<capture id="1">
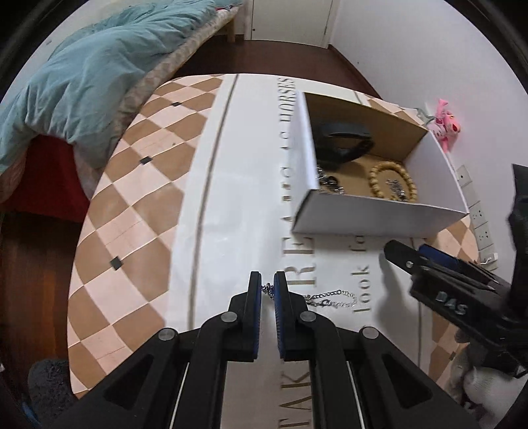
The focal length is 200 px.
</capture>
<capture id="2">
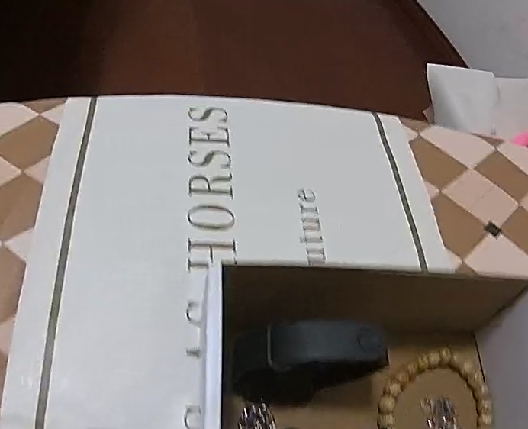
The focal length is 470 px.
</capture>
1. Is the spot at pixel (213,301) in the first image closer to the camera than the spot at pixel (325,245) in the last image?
Yes
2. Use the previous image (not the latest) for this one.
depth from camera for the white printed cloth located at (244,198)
About 18.8 cm
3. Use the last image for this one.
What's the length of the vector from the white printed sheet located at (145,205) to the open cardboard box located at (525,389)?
About 24.9 cm
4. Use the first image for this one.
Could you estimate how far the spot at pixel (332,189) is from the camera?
About 19.8 cm
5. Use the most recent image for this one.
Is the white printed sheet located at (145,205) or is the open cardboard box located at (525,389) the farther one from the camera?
The white printed sheet
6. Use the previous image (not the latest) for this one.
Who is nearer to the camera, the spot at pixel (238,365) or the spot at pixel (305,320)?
The spot at pixel (305,320)
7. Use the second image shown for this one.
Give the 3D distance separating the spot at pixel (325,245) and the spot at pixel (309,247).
About 1.1 cm
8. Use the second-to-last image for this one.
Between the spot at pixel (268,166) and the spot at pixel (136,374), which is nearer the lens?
The spot at pixel (136,374)
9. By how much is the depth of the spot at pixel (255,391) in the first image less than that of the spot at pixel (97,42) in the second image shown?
101.8 cm
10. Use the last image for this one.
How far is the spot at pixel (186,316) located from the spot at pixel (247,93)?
About 89.8 cm
